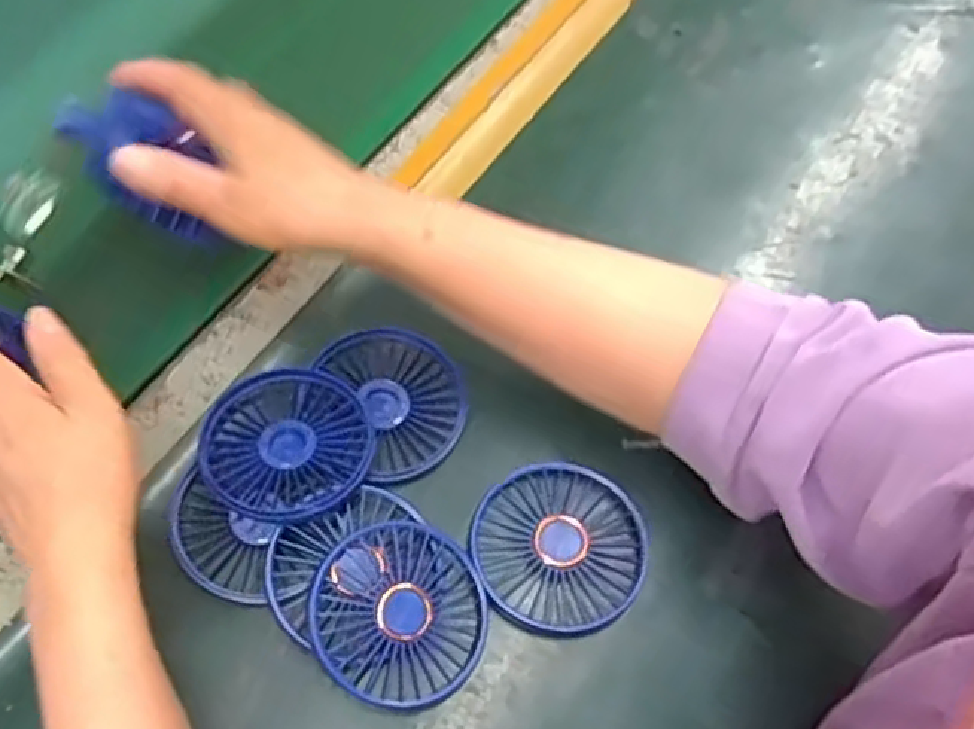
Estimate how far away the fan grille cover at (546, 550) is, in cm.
45.9
